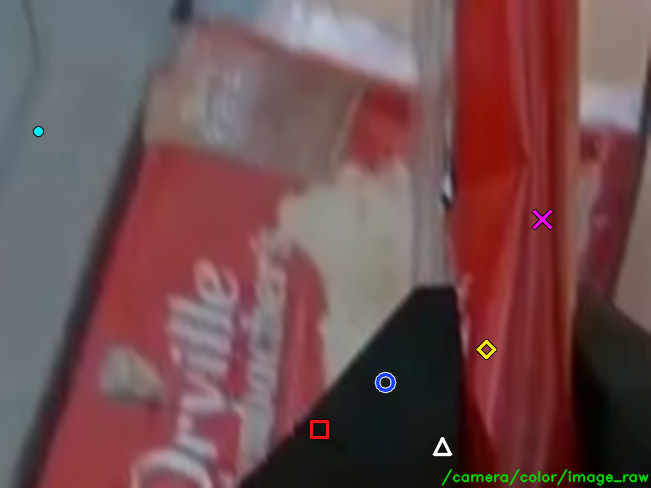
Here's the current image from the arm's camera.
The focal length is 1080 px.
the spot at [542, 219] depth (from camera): 8.2cm.
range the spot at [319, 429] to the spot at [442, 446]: 0.9cm.
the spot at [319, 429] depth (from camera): 7.6cm.
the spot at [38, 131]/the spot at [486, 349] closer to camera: The spot at [486, 349].
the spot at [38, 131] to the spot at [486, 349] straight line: 33.5cm.
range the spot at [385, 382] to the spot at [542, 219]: 1.7cm.
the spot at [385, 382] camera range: 8.3cm.
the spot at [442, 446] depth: 7.3cm.
